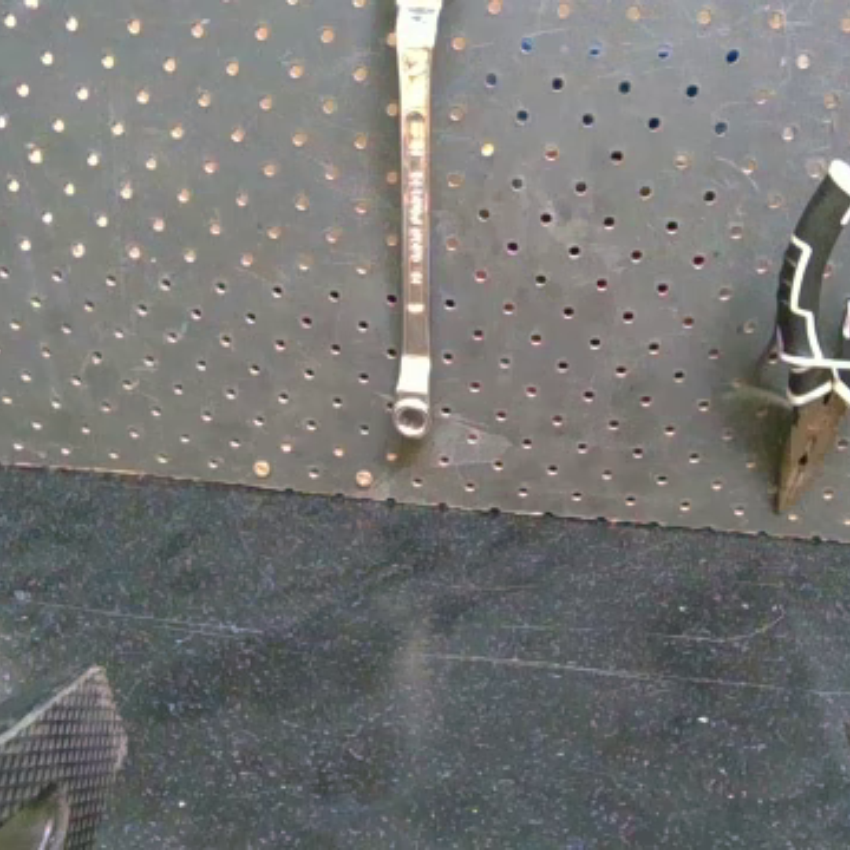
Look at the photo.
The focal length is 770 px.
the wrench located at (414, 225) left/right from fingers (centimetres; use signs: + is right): -3.9
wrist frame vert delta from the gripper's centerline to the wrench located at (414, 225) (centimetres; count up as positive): 0.7
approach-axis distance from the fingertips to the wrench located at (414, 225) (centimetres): 25.0
